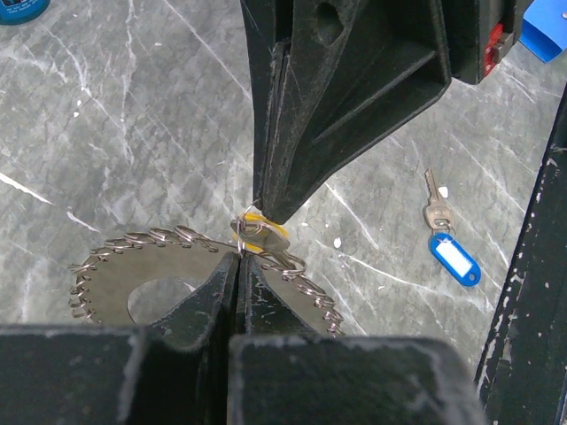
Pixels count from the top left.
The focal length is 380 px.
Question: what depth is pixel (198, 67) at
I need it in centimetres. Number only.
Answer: 32.2

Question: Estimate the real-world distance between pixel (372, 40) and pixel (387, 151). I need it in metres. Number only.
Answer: 0.223

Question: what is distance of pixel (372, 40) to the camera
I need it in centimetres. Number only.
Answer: 11.8

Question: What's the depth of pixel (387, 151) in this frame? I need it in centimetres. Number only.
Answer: 33.2

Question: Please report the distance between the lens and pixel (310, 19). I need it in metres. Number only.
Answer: 0.095

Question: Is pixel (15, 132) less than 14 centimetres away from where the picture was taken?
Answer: no

